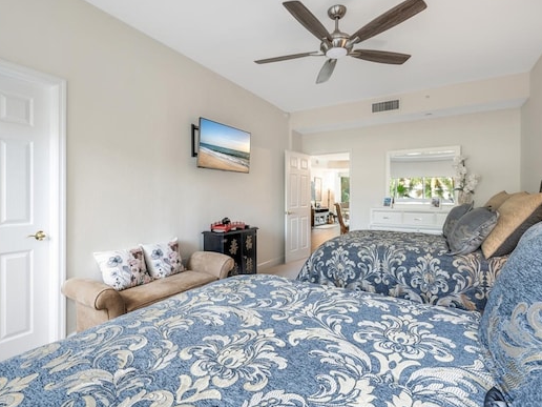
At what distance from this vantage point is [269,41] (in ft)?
9.66

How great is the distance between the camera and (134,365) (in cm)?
76

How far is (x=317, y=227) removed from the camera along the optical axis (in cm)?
1021

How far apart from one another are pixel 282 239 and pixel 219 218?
174 cm

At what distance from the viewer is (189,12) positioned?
2506mm

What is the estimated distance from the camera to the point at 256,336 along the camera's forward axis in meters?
0.93

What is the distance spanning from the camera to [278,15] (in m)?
2.52

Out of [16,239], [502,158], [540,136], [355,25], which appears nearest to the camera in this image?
[16,239]

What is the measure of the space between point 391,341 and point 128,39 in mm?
3265

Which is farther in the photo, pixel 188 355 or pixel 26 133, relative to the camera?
pixel 26 133

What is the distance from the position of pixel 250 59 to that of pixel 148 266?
103 inches

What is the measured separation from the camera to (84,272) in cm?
242

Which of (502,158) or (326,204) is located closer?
(502,158)

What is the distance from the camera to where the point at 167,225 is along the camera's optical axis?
3149mm

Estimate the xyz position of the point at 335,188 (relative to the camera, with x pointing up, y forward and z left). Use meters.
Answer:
(0.66, 12.40, -2.83)

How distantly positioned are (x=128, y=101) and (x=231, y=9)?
1.30 metres

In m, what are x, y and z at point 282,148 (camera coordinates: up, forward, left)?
(1.02, 5.23, -0.20)

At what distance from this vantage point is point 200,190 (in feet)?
11.6

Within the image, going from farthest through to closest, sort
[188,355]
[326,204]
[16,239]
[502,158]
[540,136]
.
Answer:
[326,204], [502,158], [540,136], [16,239], [188,355]

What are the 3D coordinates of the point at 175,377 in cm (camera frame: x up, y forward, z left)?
(-43, 72, 24)

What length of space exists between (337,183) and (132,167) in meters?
10.5

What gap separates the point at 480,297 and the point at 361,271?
80cm

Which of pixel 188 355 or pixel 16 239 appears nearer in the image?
pixel 188 355
